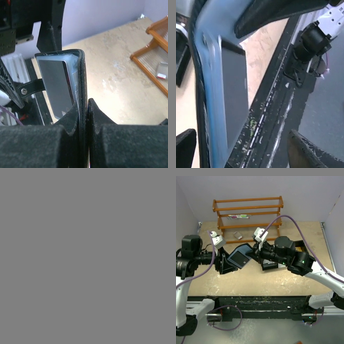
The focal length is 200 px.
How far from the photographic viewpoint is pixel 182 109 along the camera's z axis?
482mm

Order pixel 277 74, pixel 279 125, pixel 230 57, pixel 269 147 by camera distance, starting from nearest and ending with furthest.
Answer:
pixel 230 57
pixel 269 147
pixel 279 125
pixel 277 74

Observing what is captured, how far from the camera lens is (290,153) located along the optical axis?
0.135 meters

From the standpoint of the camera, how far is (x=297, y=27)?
747 mm

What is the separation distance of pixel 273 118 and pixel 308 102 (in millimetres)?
133

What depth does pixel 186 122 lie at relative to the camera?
18.64 inches

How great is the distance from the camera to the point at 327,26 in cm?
53.3

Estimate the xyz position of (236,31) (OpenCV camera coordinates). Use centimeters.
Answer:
(-1.5, -3.3, 13.1)

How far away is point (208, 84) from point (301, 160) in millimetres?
63

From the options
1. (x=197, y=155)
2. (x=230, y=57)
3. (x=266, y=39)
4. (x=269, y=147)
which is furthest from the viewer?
(x=266, y=39)

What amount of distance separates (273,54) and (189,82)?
0.901 feet

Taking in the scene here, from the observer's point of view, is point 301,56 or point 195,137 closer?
point 195,137

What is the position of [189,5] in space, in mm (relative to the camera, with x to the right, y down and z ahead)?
(-190, -212, 558)

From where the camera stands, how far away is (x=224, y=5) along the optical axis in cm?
10.3

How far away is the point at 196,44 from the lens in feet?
0.313

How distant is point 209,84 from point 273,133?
1.504 ft

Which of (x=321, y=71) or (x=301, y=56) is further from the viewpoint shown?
(x=321, y=71)

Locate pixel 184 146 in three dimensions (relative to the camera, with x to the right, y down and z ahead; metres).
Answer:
(-0.045, 0.038, 0.118)

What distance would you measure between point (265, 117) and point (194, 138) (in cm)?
42.2

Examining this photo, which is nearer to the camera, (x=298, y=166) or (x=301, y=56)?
(x=298, y=166)

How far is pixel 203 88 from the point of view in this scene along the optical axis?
10.4cm

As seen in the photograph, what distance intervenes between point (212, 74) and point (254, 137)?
1.440 ft

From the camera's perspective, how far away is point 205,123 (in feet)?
0.350
